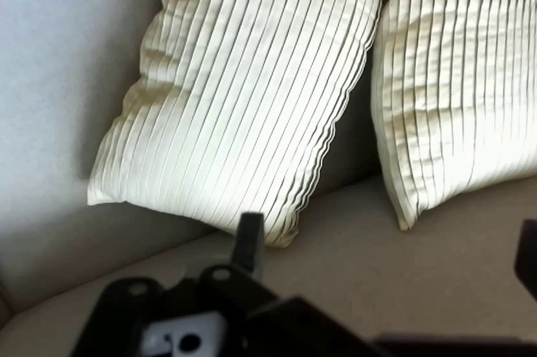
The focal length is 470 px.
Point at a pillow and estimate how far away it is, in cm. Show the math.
Location: (259, 37)
Edges: (141, 49), (340, 115)
Size in the image = √((340 − 141)² + (115 − 49)²) = 210 px
True size ≈ 24.7 cm
Depth = focal length × true size / size in the image = 470 × 24.7 / 210 = 55.3 cm
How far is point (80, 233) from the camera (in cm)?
67.6
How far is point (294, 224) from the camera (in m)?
0.656
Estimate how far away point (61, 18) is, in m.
0.569
